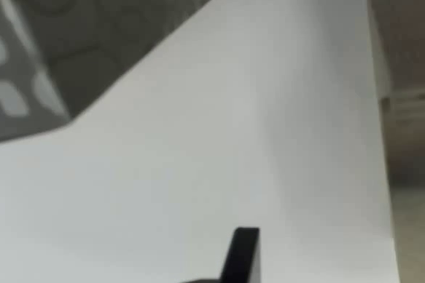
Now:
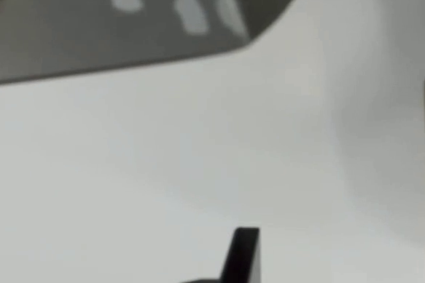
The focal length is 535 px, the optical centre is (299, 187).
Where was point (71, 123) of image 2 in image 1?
out of view
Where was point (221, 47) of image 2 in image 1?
[43, 127]
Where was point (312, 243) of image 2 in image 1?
out of view
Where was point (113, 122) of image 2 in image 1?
out of view
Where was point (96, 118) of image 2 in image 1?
out of view
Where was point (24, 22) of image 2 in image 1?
out of view
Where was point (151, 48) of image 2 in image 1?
out of view
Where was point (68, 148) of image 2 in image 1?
out of view
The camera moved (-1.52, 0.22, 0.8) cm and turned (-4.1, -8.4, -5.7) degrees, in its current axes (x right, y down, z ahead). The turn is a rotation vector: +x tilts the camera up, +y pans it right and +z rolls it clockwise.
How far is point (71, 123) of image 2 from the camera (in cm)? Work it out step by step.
Same point in image 1: out of view, so can't triangulate
Depth by eye ~ 32.0 cm
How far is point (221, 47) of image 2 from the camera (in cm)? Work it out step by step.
Same point in image 1: (43, 127)
Lens distortion: small
Without the rotation = (43, 127) rotated by (4.1, 8.4, 5.7) degrees = (140, 72)
Disparity in x = 140 - 221 = -81 px
Pixels from centre = 140 - 299 = -159 px
Depth = (focal length * move right - pixels from centre * move ahead) / disparity = (535 * (-1.52) - (-159) * 0.8) / (-81) = (-813.2 - (-127.2)) / (-81) = -686 / (-81) = 8.5 cm
